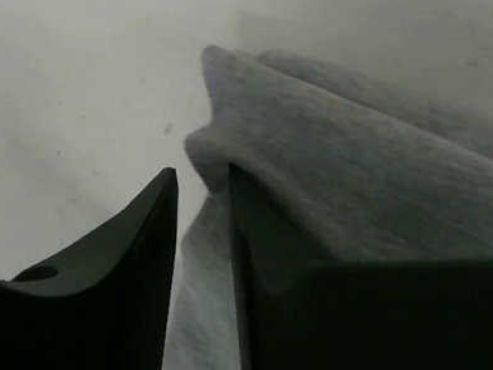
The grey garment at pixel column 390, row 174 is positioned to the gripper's right.
